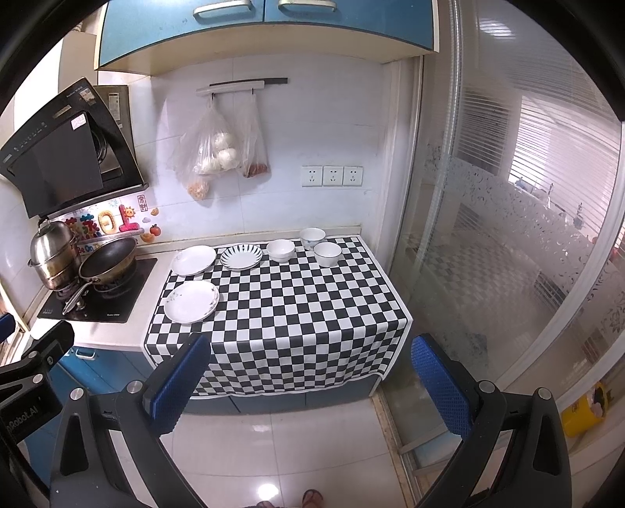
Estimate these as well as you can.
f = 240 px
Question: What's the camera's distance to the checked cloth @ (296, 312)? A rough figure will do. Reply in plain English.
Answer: The distance between the lens and the checked cloth @ (296, 312) is 73 centimetres.

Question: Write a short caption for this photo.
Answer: A robot or gripper's wide-angle view of a small kitchen beside a glass sliding door.

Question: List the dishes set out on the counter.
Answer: Three plates and four bowls

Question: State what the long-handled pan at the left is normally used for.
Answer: Frying or cooking food

